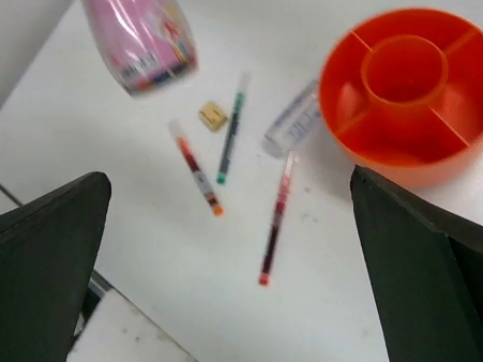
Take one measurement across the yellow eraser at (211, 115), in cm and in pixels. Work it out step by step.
Actual size: about 3.6 cm
Opposite edges: (202, 106), (222, 126)
Size in the image = sqrt((222 - 202)^2 + (126 - 106)^2) = 28 px
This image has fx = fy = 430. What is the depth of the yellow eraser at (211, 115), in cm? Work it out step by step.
Distance from the camera = focal length * actual size / size in the image = 430 * 3.6 / 28 = 55.3 cm
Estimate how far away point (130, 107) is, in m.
0.584
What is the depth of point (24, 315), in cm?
9.2
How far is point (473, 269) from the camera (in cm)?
7.0
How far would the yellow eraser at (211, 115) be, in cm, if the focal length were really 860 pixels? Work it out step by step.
Distance from the camera = focal length * actual size / size in the image = 860 * 3.6 / 28 = 110.6 cm
